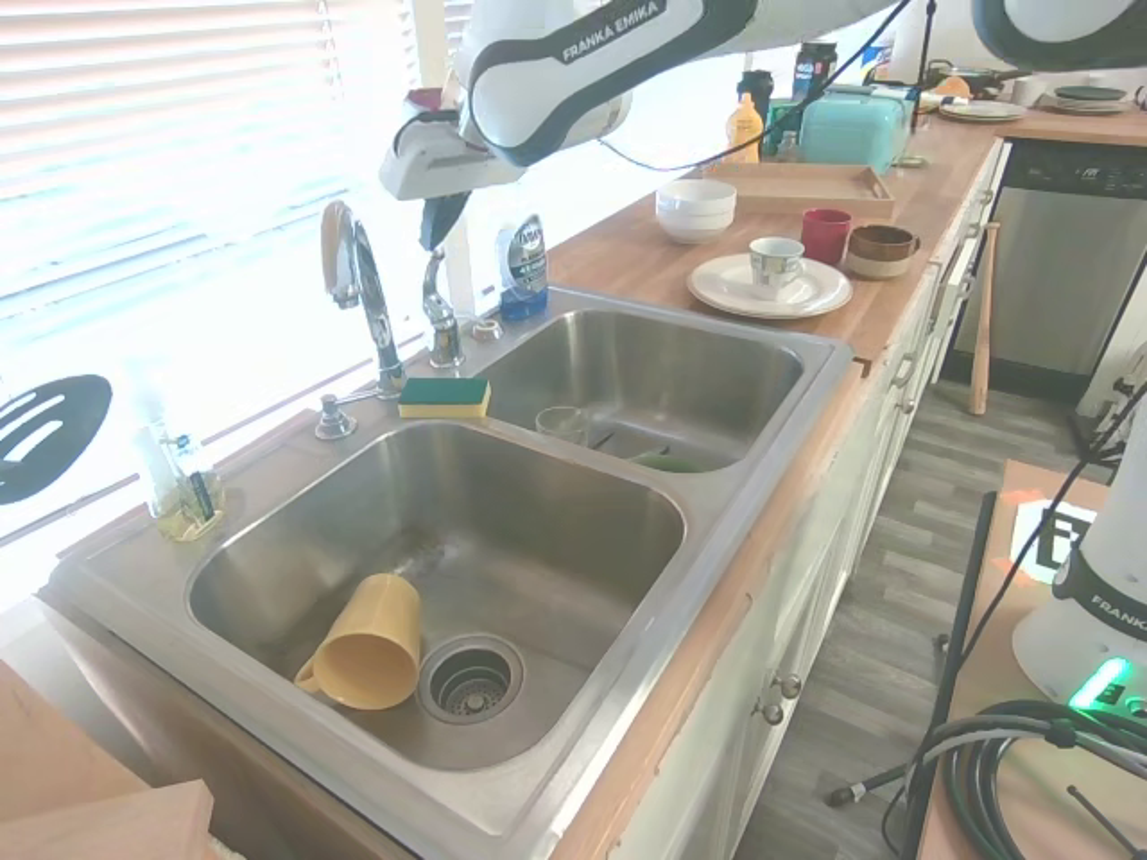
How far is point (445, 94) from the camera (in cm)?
71.9
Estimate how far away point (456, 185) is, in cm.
78.6
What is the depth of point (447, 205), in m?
0.816
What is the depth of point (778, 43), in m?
0.553
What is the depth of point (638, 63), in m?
0.540
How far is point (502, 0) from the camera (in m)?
0.636
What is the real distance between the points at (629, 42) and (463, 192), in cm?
33.0
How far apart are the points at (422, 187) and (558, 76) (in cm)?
23.5
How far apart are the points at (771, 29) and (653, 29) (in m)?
0.088
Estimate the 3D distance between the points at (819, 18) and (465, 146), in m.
0.368
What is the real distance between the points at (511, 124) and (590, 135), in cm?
9.0
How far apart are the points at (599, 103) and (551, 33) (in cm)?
13.9
